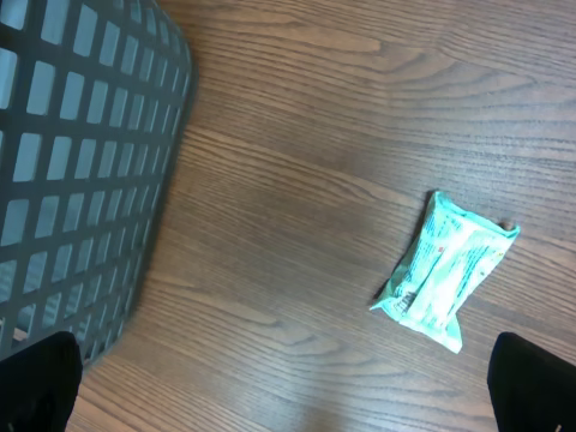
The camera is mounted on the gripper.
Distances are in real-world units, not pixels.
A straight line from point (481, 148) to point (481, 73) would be 6.4 cm long.
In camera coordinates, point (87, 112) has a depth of 23.2 cm.
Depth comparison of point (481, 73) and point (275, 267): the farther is point (275, 267).
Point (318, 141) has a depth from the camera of 37.6 cm.
